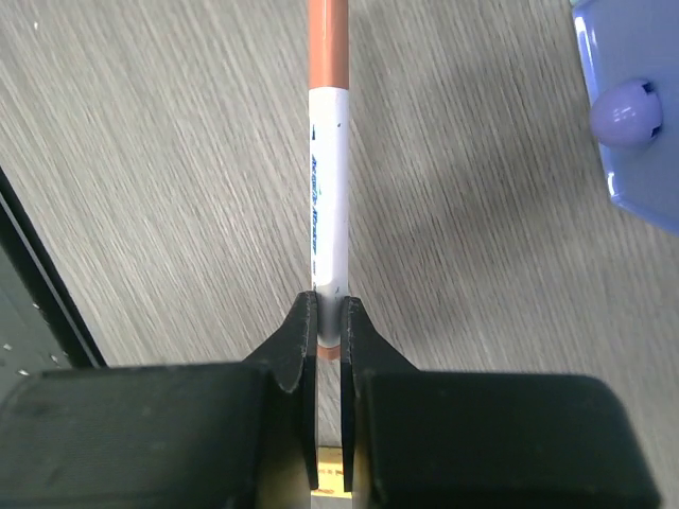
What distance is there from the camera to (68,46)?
0.187m

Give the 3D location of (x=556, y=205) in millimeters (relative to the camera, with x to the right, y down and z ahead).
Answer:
(86, -20, 165)

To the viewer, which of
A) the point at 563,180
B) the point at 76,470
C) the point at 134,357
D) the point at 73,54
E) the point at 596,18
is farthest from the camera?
the point at 134,357

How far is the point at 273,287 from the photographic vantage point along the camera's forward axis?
0.657 ft

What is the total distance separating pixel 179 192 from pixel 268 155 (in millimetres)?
49

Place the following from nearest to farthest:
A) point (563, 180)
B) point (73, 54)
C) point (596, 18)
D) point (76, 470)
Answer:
point (76, 470) → point (596, 18) → point (563, 180) → point (73, 54)

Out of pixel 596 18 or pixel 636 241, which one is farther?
pixel 636 241

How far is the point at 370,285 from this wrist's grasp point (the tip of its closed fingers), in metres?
0.044

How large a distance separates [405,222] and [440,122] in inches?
1.69

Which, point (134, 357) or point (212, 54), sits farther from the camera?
point (134, 357)

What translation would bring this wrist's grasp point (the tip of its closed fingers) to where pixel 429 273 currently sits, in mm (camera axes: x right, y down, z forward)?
(42, -10, 34)

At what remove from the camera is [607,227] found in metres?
0.164

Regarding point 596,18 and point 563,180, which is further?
point 563,180

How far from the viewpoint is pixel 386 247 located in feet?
0.602

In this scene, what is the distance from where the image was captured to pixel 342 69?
0.417ft

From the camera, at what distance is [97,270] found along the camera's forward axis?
21.8 cm

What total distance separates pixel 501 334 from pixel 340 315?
0.268 feet

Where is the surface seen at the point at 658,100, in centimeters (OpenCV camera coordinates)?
(8.8, -4.3, 11.4)

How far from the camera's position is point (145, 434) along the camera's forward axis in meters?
0.031

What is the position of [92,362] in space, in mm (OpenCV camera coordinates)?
(-143, 62, 237)

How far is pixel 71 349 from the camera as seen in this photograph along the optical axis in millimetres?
236

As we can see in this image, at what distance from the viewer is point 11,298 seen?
232 millimetres

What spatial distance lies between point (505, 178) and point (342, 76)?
8.0 centimetres

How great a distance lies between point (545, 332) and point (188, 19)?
8.00 inches

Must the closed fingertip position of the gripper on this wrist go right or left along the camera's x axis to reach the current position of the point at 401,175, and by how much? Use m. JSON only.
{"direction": "right", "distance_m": 0.028}

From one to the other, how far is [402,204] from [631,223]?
90 mm

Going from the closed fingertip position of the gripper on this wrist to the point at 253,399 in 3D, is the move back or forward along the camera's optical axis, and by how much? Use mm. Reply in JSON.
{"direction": "back", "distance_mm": 107}
